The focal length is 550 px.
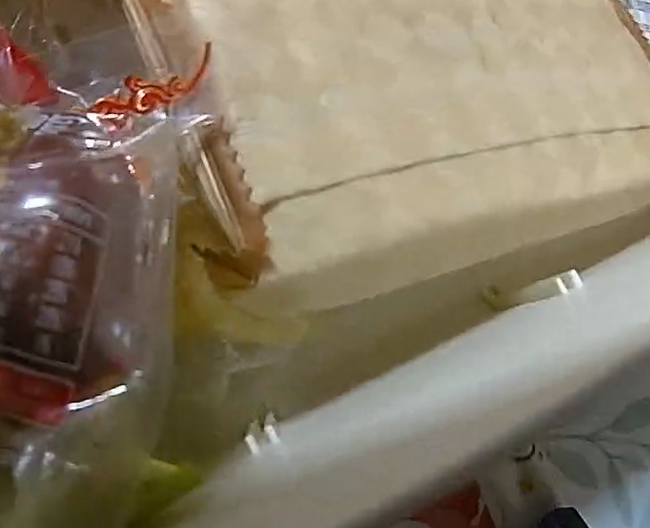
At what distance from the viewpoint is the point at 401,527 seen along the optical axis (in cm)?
8.9

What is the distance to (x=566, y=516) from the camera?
87 mm

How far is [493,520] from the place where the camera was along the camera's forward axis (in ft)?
0.298

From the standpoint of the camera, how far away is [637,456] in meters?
0.097

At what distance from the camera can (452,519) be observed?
3.55 inches

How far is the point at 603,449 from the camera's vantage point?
0.316 ft

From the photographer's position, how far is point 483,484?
0.302 feet
